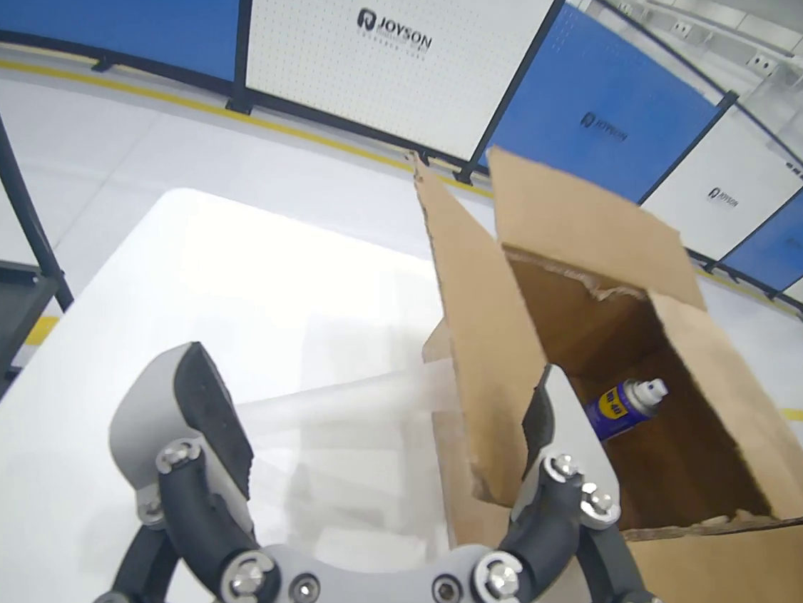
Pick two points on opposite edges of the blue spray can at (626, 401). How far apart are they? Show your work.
Real size ≈ 4.3 cm
Opposite edges: (617, 384), (638, 424)
Size in the image = √((638 − 617)² + (424 − 384)²) = 45 px
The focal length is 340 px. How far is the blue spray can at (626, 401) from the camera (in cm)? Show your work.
Distance = focal length × real size / size in the image = 340 × 4.3 / 45 = 32.5 cm
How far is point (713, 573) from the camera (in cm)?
16.5
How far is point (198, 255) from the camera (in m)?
0.398
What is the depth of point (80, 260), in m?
1.039
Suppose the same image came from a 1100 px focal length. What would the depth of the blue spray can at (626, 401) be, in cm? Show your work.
Distance = focal length × real size / size in the image = 1100 × 4.3 / 45 = 105.1 cm
